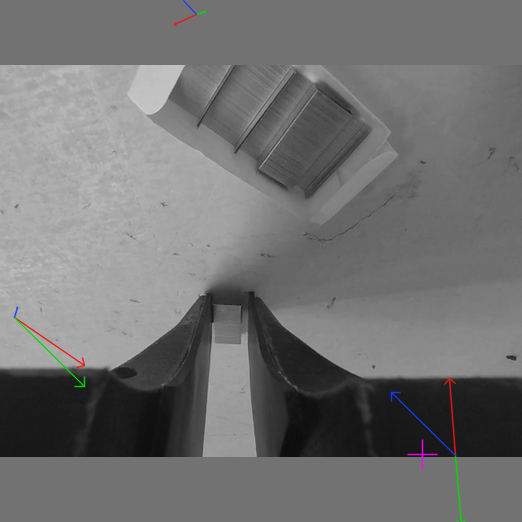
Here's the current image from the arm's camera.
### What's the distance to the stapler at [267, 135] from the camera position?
0.103 metres

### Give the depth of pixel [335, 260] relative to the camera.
0.135 metres

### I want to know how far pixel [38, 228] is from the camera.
0.124 metres

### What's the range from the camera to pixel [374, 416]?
0.033 metres

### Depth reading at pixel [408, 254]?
0.133 metres

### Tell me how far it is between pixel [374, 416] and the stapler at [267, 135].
0.087 metres

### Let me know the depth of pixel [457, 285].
0.143 metres

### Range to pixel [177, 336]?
0.095 metres

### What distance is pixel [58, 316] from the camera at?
0.157 metres

